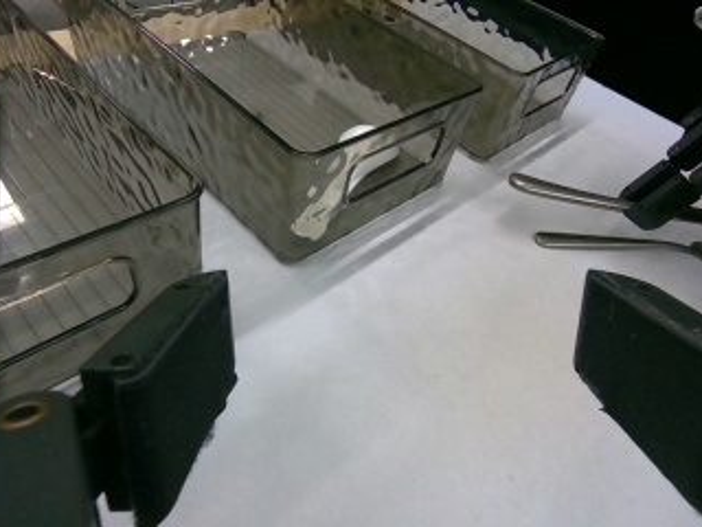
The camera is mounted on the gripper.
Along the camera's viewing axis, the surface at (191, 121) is twenty-seven centimetres out.
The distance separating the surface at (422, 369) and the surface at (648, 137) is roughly thirty-nine centimetres.
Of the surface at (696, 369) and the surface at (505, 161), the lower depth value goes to the surface at (696, 369).
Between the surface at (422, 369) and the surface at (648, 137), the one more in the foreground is the surface at (422, 369).
